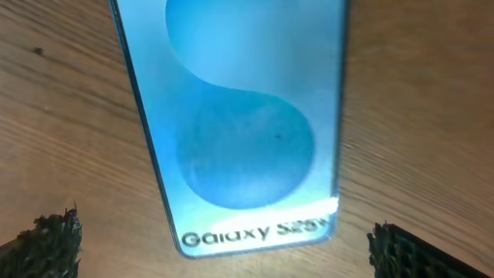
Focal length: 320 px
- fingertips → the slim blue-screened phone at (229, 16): 71 millimetres
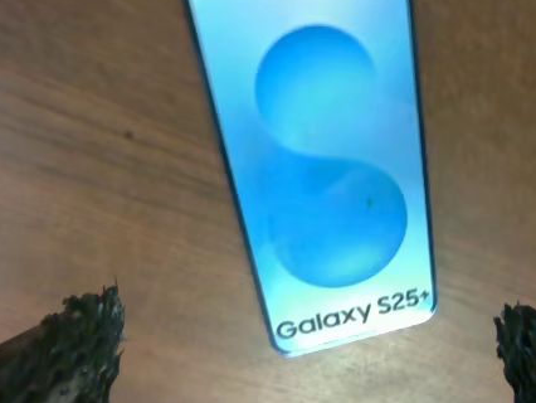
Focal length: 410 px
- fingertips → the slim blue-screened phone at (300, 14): 99 millimetres
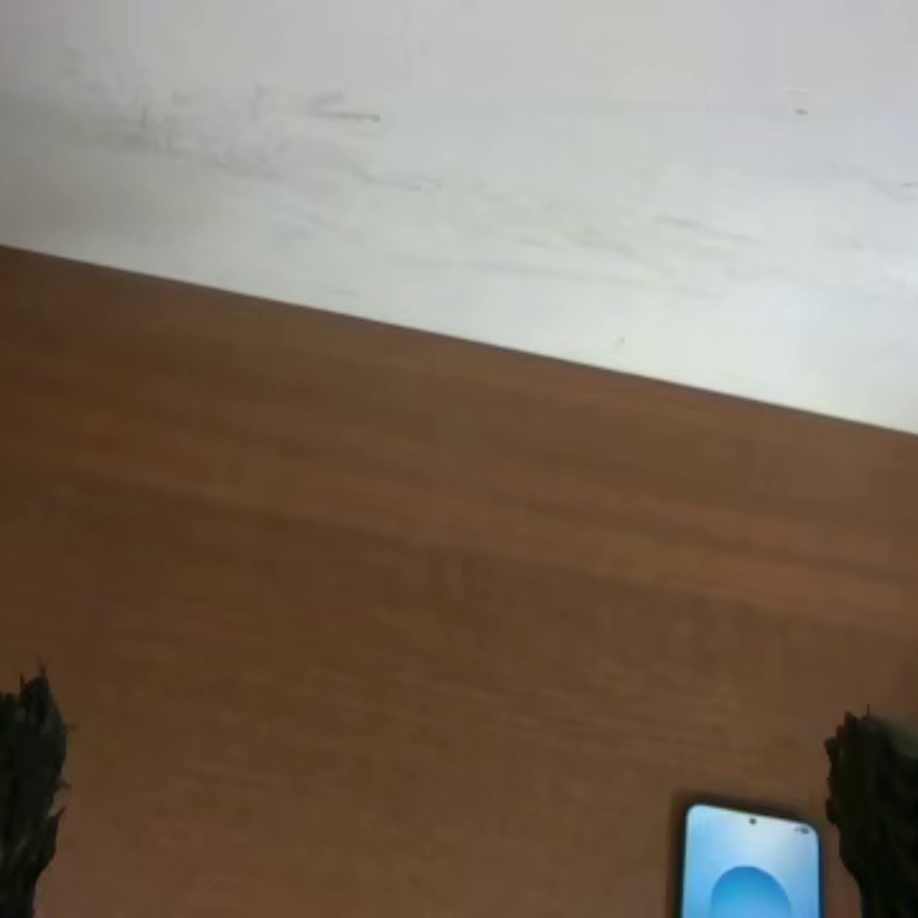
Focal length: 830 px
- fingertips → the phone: 417 millimetres
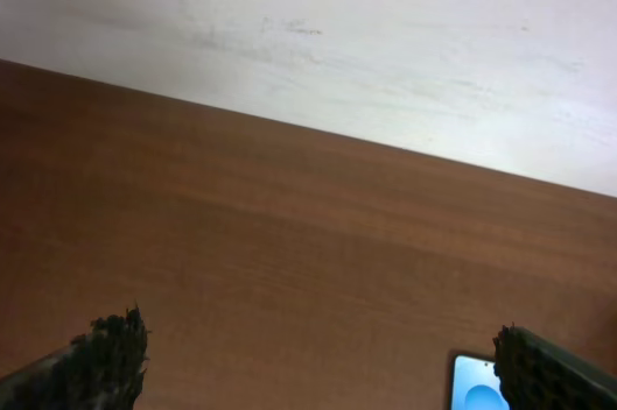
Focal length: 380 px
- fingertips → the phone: 411 millimetres
